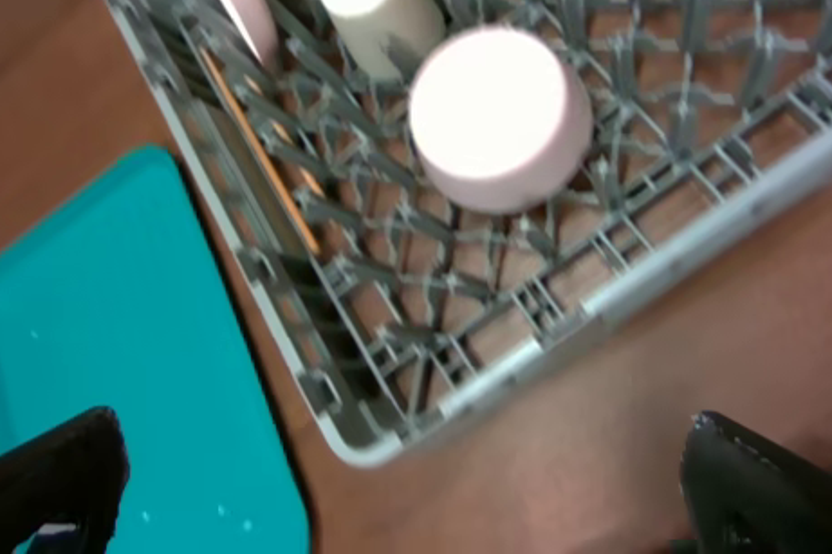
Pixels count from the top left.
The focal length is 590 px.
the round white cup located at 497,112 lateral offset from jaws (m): right: 0.055
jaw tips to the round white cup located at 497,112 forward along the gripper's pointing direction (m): 0.274
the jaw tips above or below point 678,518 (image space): above
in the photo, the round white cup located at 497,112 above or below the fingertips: above
